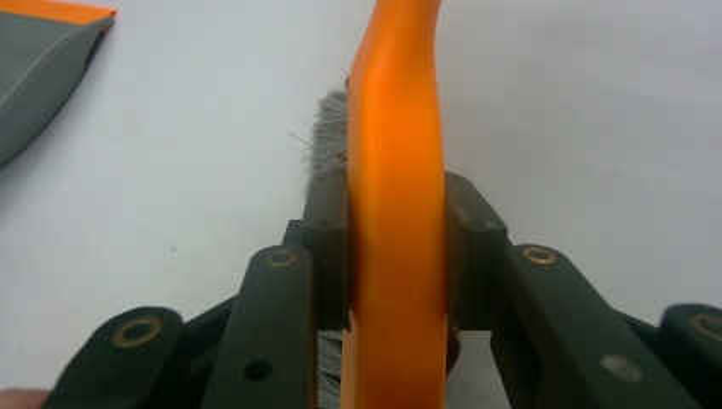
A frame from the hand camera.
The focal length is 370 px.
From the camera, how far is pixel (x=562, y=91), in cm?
From the viewpoint of this photo, pixel (x=562, y=91) is 13.1cm away.

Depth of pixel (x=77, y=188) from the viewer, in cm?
The depth at pixel (x=77, y=188) is 19.5cm.

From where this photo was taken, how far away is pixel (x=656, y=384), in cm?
The depth of pixel (x=656, y=384) is 4.4cm.

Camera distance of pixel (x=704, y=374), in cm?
Pixel (x=704, y=374) appears at a camera distance of 5.2cm.

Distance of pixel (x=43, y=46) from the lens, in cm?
Along the camera's viewing axis, pixel (x=43, y=46) is 22.0cm out.

